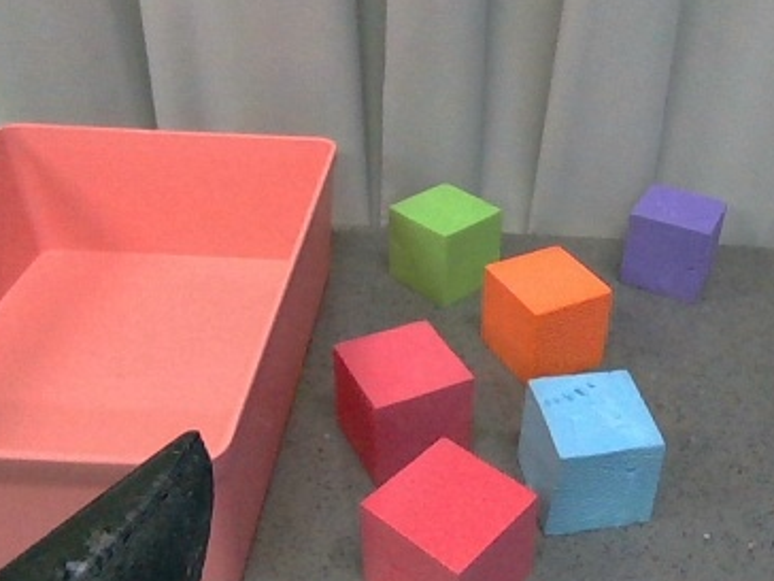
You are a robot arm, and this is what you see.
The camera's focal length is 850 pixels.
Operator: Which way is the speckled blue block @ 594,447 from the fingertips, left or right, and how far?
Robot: From here, 4.6 centimetres right.
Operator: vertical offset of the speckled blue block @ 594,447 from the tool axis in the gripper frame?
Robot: Move the gripper 20.4 centimetres down.
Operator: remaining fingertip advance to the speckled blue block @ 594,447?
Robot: I'd say 25.3 centimetres.
